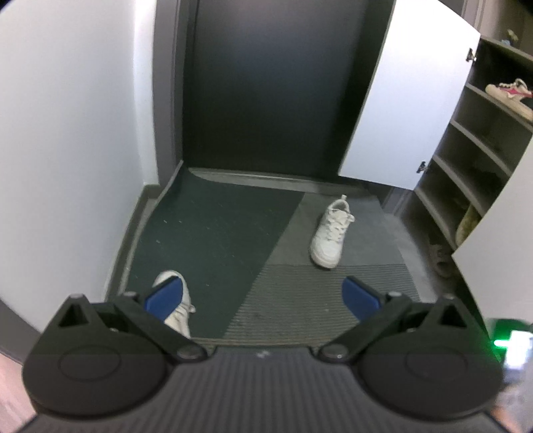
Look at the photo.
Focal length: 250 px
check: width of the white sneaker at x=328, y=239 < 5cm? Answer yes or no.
No

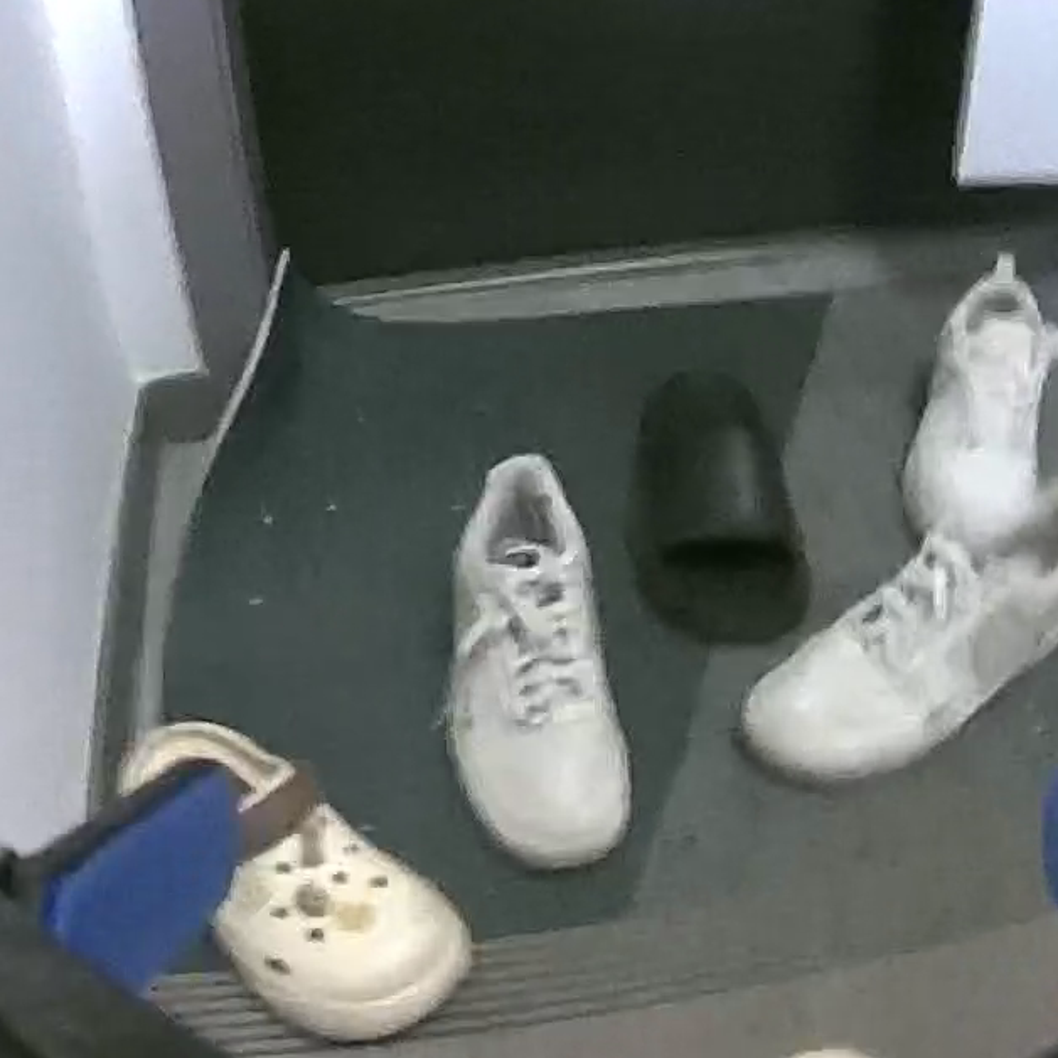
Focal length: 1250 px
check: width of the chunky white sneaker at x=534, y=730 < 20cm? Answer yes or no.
Yes

